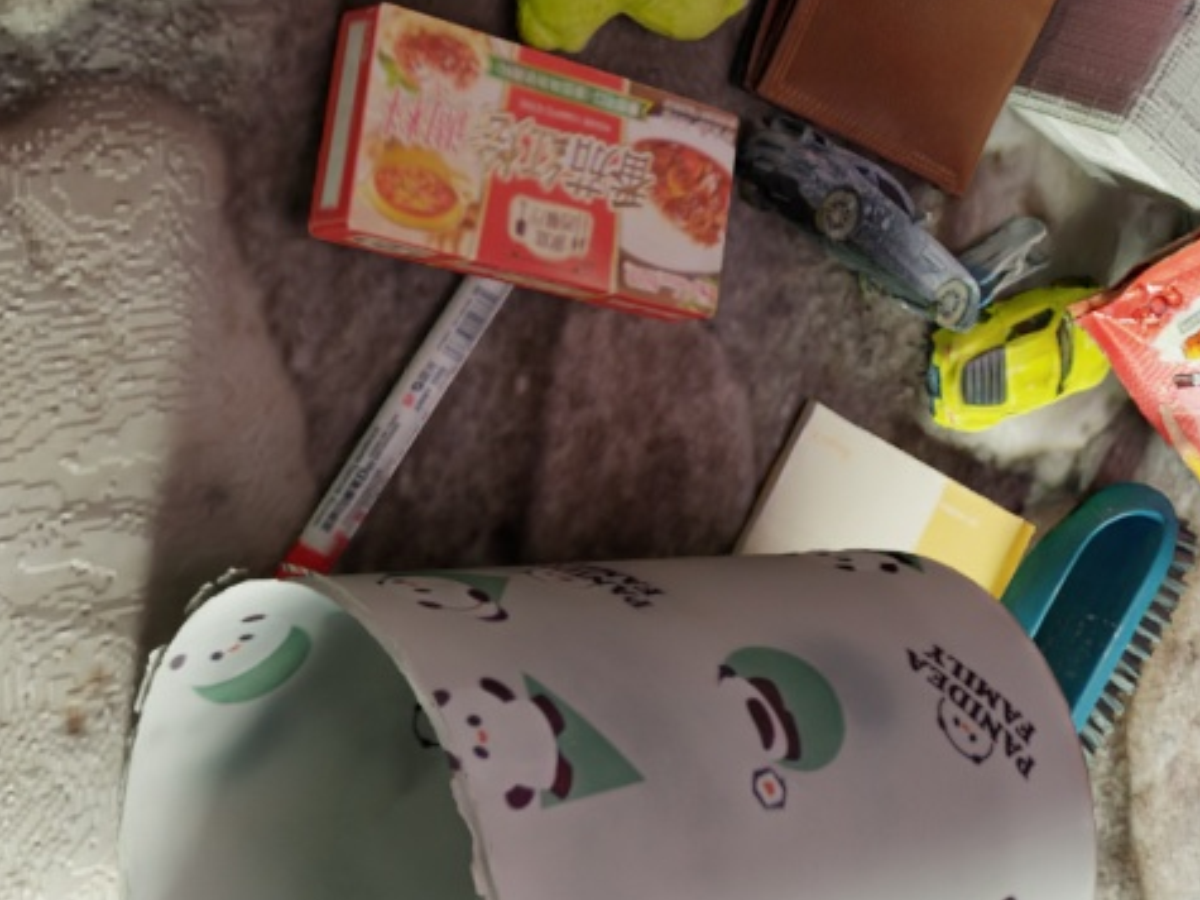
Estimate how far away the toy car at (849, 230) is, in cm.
87.1
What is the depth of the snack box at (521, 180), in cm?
77.9
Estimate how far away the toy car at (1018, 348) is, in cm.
95.9
